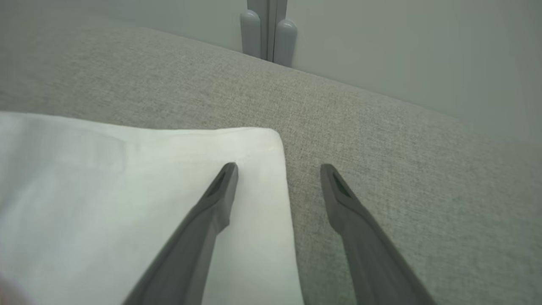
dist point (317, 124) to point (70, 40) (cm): 22.5
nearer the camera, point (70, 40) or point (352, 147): point (352, 147)
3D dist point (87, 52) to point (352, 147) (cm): 22.2
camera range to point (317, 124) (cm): 14.0
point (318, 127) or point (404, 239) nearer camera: point (404, 239)
